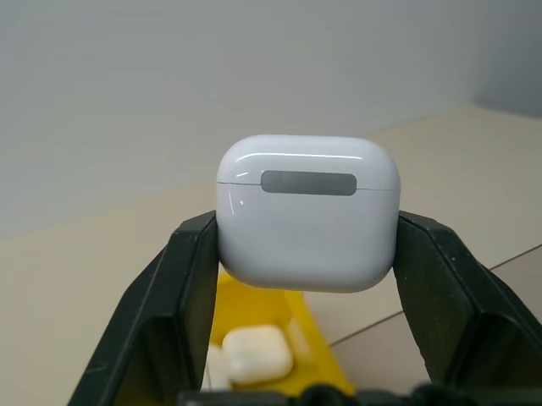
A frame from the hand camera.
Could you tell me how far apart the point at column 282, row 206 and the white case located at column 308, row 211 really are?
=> 0.7 centimetres
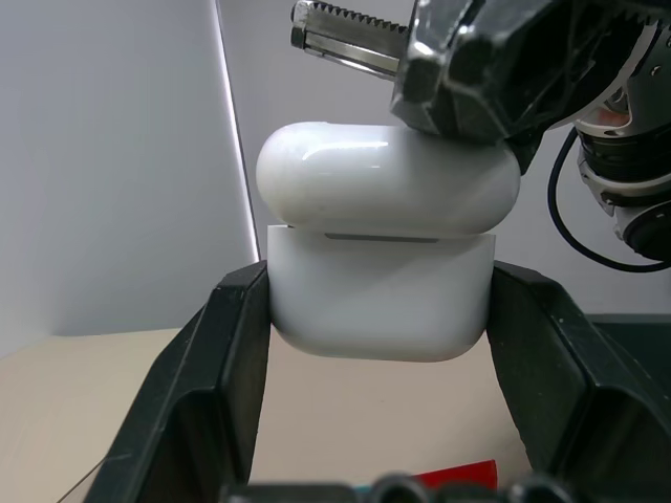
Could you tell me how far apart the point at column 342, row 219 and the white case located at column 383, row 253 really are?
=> 1.2 centimetres
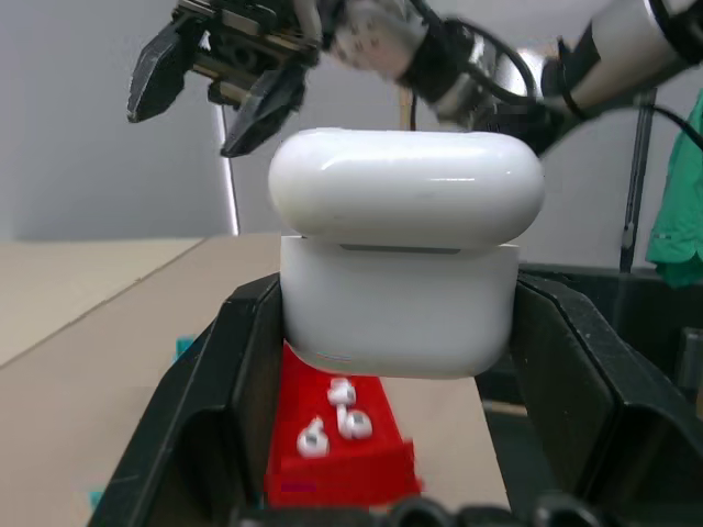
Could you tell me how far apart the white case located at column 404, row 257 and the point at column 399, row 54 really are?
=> 26.9 centimetres
